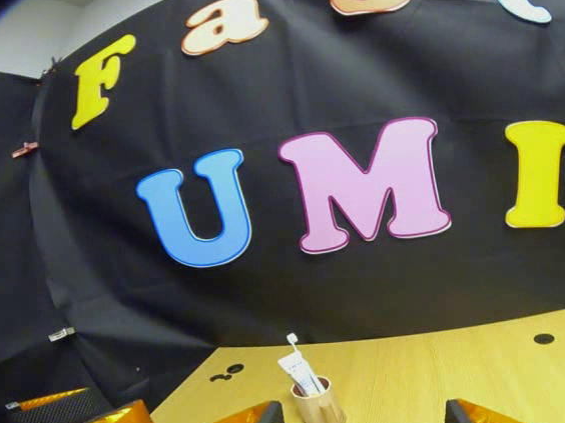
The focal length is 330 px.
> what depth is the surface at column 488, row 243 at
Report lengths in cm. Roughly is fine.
65 cm.
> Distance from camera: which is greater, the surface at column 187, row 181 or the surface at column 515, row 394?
The surface at column 187, row 181.
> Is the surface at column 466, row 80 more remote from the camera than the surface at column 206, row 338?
No.
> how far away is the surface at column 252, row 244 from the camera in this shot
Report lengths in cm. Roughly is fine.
82 cm.
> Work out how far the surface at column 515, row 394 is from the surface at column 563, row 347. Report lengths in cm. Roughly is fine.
22 cm.
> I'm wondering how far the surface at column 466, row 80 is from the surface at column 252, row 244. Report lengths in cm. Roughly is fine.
69 cm.
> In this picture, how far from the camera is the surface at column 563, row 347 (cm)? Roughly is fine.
46 cm.
